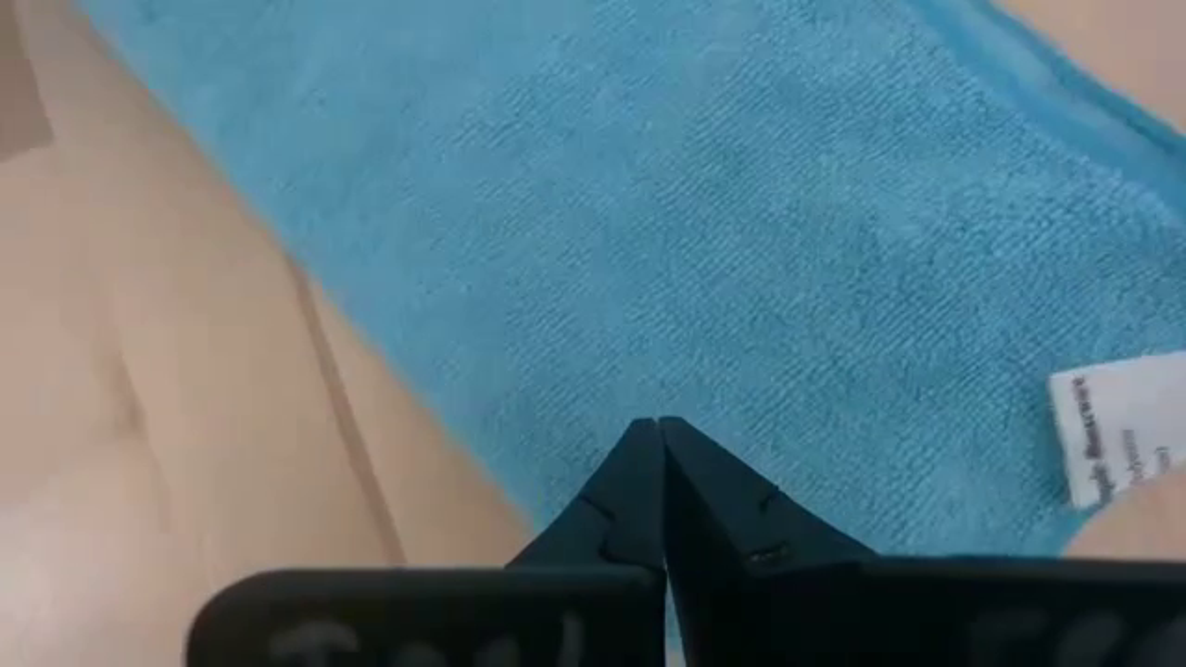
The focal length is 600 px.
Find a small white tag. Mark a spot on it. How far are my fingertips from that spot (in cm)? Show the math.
Where the fingertips would meet: at (652, 439), depth: about 10.9 cm
Small white tag: at (1118, 430), depth: about 11.4 cm
Forward = object depth - fingertip depth = 11.4 - 10.9 = 0.5 cm
Right of the fingertips: about 9.0 cm
Down from the fingertips: about -0.1 cm
Distance = sqrt(forward^2 + right^2 + down^2) = sqrt(0.5^2 + 9.0^2 + (-0.1)^2) = 9.0 cm
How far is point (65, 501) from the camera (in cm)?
12.8
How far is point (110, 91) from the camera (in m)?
0.139
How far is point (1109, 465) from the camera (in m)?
0.113
